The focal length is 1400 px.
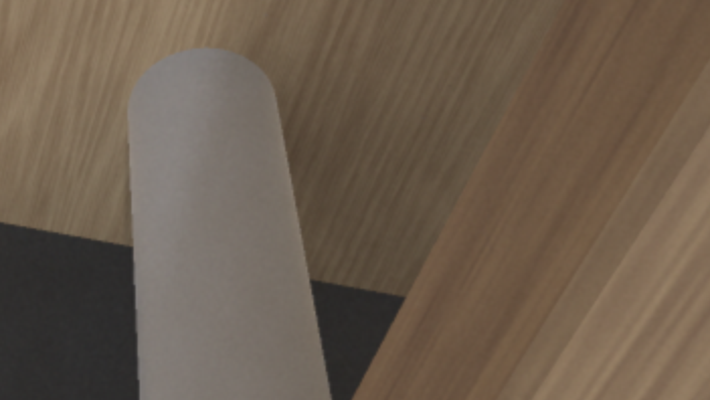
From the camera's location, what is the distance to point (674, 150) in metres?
0.121

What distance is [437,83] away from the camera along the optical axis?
0.858 meters

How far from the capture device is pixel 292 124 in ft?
2.822

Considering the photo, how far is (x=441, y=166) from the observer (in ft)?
2.949
